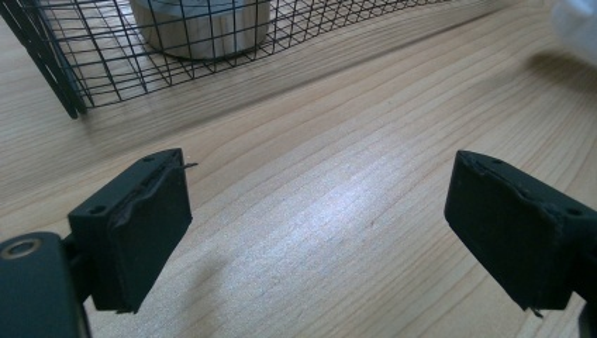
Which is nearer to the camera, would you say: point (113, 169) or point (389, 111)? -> Point (113, 169) is in front.
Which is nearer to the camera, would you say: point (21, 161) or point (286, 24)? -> Point (21, 161) is in front.
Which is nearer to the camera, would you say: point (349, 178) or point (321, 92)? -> Point (349, 178) is in front.
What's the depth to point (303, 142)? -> Close to 0.163 metres.
